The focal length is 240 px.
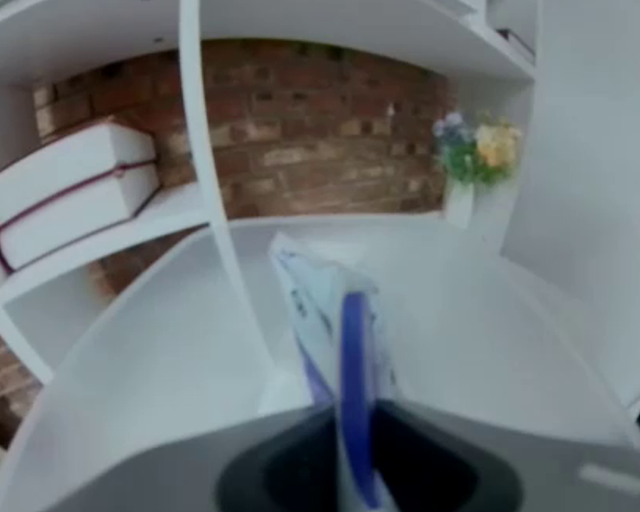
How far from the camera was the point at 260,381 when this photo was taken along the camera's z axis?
0.300m

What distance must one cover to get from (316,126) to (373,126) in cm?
16.4

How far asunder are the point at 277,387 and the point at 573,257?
29.22 inches

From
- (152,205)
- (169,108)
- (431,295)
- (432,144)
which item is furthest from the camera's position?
(432,144)

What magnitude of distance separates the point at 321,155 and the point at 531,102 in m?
0.552

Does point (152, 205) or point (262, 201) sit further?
point (262, 201)

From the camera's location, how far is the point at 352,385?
85 mm

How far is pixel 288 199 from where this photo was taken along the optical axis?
576 mm

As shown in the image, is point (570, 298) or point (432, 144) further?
point (432, 144)

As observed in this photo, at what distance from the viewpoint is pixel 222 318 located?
9.60 inches

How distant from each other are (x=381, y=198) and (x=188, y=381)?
0.663 metres

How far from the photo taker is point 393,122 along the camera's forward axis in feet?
1.993

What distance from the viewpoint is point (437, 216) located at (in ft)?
2.371

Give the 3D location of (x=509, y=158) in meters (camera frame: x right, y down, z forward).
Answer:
(0.435, -0.248, 0.438)

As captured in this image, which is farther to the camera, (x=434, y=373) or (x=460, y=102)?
(x=460, y=102)

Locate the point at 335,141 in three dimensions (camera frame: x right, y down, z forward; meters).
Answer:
(0.033, -0.284, 0.566)

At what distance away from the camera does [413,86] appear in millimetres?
581

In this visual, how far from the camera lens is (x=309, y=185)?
0.584 m

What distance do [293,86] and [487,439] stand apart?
609 millimetres

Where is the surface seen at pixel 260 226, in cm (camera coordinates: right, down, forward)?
(-5.9, -3.0, 23.5)

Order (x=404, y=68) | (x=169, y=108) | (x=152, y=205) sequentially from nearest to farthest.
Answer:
(x=152, y=205) → (x=169, y=108) → (x=404, y=68)

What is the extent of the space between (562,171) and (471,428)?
685 mm

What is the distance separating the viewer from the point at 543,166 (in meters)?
0.426
